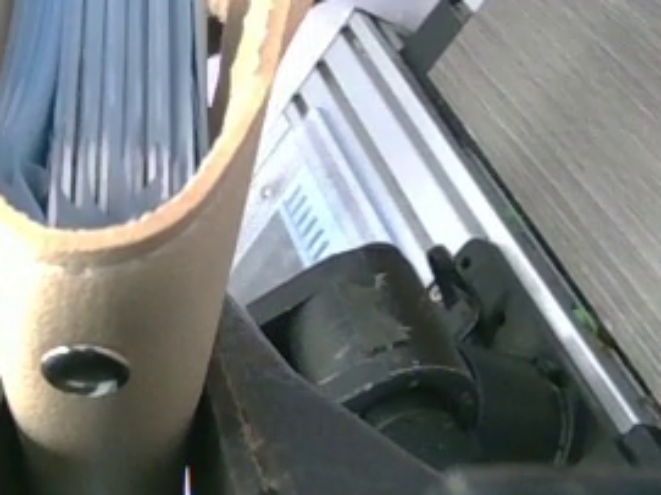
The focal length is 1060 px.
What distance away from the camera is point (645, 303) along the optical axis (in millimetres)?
489

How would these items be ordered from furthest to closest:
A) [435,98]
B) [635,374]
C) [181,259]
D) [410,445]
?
[435,98]
[635,374]
[410,445]
[181,259]

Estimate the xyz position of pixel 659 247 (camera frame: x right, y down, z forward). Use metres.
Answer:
(0.138, -0.001, 0.490)

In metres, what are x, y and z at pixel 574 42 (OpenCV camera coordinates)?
(0.119, -0.104, 0.555)

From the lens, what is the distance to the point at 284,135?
0.739m

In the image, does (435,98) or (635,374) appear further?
(435,98)

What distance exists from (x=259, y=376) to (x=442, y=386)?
0.310m

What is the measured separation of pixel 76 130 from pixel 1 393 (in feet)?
0.104

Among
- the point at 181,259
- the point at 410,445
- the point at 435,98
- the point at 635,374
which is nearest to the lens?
the point at 181,259

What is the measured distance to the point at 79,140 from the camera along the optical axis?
0.080 m

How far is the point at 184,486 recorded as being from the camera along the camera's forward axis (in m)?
0.118

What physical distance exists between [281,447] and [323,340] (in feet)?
1.094

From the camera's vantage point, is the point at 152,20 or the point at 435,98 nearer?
the point at 152,20

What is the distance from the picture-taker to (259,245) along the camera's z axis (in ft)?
2.407

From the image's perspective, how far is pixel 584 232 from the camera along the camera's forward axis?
0.522 metres

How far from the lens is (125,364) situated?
0.087 m

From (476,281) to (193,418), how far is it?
0.448 metres

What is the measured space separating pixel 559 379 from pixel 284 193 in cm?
27.8

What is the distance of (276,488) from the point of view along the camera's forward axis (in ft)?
0.257

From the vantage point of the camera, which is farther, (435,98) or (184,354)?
(435,98)

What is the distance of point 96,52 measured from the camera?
0.084 meters

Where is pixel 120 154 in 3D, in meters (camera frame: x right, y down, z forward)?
(-0.016, -0.007, 0.080)

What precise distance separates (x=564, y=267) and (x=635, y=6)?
128 millimetres
